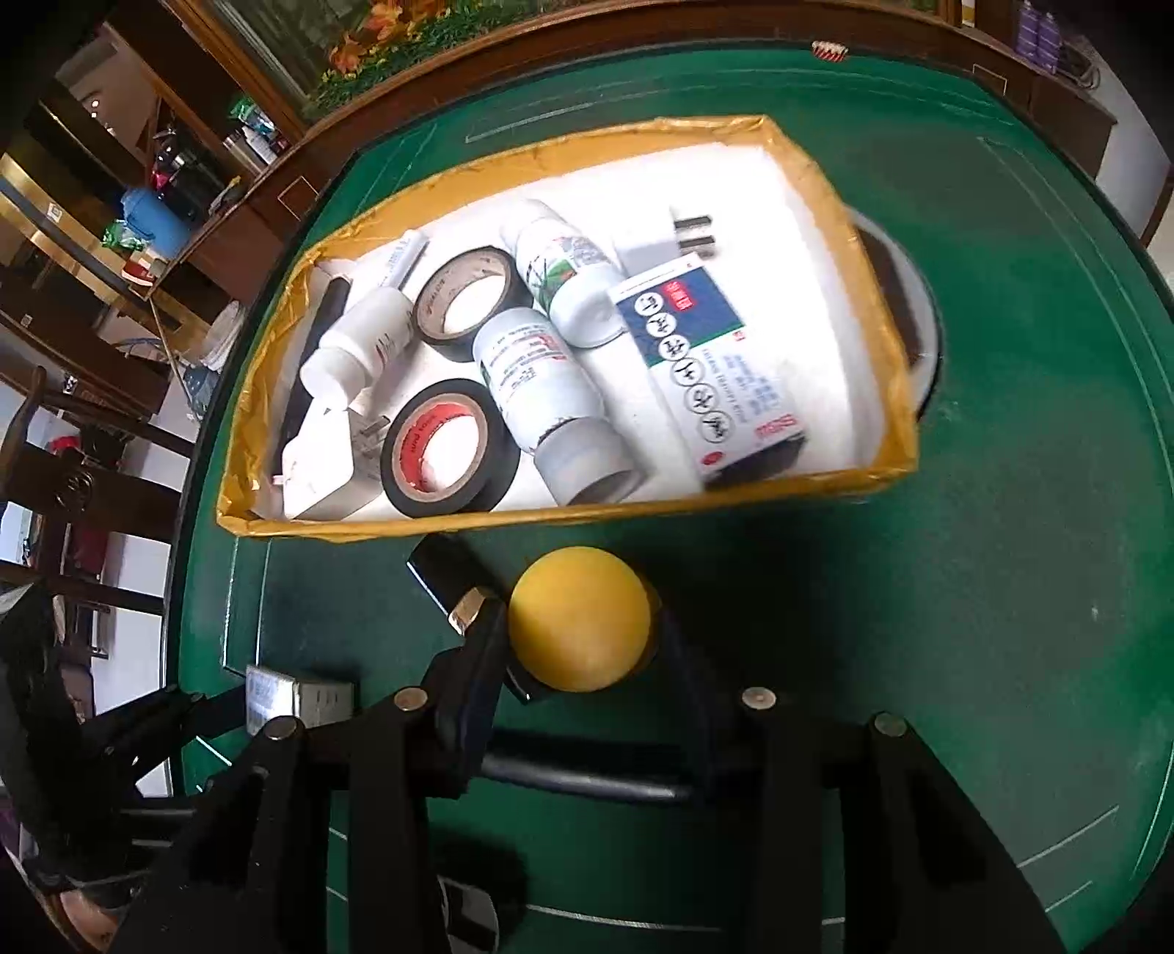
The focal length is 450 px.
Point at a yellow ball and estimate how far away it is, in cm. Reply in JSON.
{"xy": [580, 617], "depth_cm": 10.6}
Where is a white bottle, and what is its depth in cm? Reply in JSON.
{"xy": [569, 276], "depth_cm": 15.1}
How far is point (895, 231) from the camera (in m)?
0.164
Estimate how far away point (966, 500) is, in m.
0.122
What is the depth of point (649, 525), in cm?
15.6
